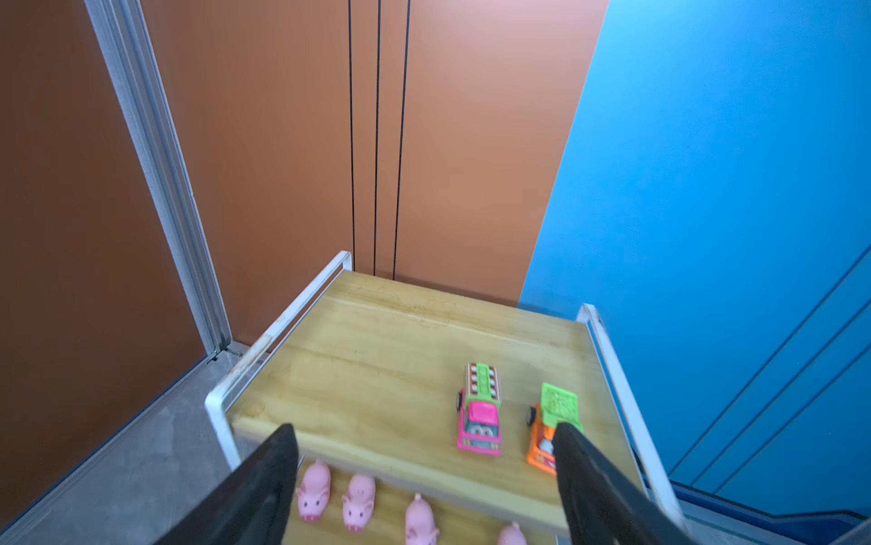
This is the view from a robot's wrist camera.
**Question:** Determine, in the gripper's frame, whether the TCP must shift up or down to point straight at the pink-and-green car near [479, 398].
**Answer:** Down.

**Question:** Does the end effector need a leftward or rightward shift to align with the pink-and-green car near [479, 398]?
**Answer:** right

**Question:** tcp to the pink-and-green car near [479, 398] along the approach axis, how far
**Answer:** 0.086 metres.

